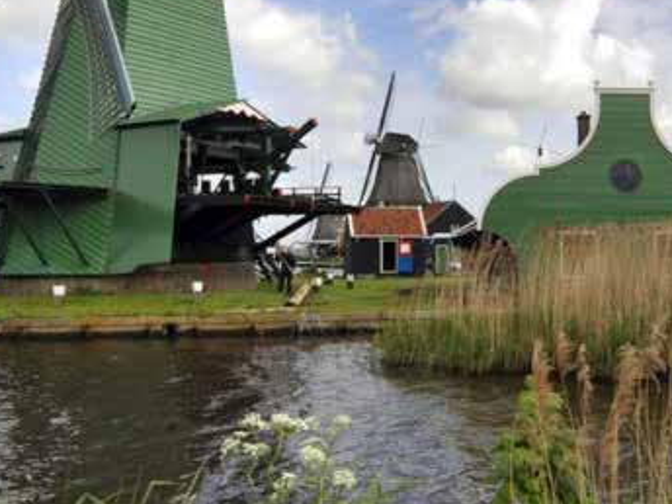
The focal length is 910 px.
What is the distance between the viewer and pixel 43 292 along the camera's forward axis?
28431 millimetres

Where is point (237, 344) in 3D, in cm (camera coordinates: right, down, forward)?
(-221, 205, 2025)

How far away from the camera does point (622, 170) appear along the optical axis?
28271 millimetres

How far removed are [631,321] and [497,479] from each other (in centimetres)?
917

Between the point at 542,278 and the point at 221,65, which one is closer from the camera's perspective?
the point at 542,278

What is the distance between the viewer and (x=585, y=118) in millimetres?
31216

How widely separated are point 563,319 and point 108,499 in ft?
27.1

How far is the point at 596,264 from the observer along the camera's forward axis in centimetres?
1424

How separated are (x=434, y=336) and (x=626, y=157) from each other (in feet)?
47.8

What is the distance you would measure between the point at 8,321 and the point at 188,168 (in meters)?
8.72

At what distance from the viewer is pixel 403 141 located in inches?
2051

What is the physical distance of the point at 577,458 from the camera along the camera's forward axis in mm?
4724

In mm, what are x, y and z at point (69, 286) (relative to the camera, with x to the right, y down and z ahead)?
(-8404, 1082, 28114)

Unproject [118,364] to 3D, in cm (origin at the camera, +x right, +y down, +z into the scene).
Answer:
(-413, 213, 1706)

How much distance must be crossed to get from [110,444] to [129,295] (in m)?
17.3

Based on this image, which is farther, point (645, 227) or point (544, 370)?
point (645, 227)

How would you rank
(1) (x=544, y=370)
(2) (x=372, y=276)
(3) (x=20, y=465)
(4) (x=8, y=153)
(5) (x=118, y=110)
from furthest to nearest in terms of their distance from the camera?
1. (2) (x=372, y=276)
2. (4) (x=8, y=153)
3. (5) (x=118, y=110)
4. (3) (x=20, y=465)
5. (1) (x=544, y=370)

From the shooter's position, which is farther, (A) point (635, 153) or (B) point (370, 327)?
(A) point (635, 153)

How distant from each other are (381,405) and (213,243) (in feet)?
63.8

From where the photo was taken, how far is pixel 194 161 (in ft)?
96.7

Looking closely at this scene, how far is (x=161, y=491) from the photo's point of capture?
8500mm

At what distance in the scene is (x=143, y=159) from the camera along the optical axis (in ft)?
89.7

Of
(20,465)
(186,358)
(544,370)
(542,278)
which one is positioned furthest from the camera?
(186,358)
